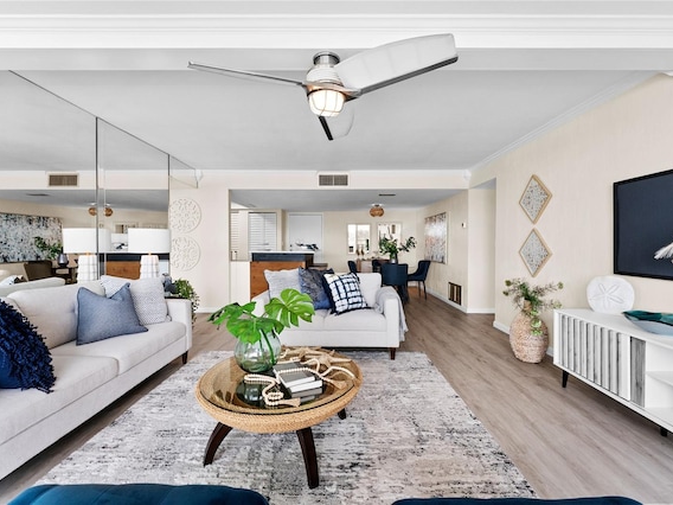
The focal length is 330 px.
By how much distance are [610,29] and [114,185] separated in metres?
4.48

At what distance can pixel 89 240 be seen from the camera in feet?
10.5

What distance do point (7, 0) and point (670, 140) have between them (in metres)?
4.17

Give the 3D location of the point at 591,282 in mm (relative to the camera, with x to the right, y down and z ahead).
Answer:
(2154, 254, 2737)

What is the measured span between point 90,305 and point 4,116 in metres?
1.96

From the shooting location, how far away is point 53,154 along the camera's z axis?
325 centimetres

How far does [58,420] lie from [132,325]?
0.96 meters

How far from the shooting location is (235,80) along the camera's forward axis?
100 inches

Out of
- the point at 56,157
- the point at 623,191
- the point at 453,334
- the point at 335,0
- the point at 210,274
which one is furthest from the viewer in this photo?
the point at 210,274

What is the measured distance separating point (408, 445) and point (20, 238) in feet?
11.0

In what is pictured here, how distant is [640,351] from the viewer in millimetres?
2020

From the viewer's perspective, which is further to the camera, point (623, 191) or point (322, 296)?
point (322, 296)

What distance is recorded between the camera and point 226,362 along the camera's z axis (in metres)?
2.14

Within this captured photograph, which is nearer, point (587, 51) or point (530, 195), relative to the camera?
point (587, 51)

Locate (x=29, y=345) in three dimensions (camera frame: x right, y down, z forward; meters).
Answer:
(-1.66, 0.50, 1.78)

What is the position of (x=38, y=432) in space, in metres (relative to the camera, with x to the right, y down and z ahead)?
(-1.55, 0.93, 1.71)

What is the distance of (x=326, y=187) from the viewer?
5701mm

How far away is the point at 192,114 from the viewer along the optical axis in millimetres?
3265

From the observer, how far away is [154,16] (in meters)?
1.91

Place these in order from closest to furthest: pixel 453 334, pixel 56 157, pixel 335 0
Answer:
1. pixel 335 0
2. pixel 56 157
3. pixel 453 334

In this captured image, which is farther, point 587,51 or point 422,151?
point 422,151

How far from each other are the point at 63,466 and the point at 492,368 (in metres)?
3.31

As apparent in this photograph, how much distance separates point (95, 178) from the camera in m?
3.39
